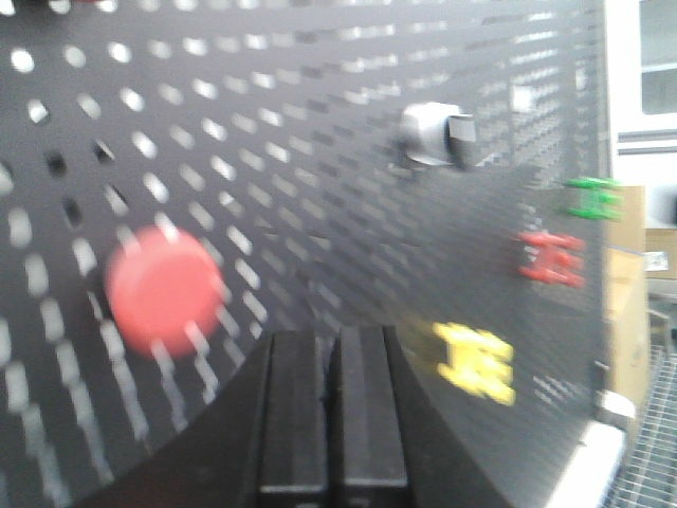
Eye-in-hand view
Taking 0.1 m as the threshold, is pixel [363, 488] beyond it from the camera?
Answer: No.
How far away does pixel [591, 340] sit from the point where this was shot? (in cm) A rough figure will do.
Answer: Around 64 cm.
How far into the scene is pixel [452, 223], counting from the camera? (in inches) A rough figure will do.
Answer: Roughly 14 in from the viewpoint.
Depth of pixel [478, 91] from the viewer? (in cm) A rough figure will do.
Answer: That's 38 cm.
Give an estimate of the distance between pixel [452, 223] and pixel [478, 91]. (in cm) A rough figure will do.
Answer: Best guess: 10 cm.
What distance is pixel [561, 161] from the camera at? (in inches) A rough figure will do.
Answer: Around 20 in.
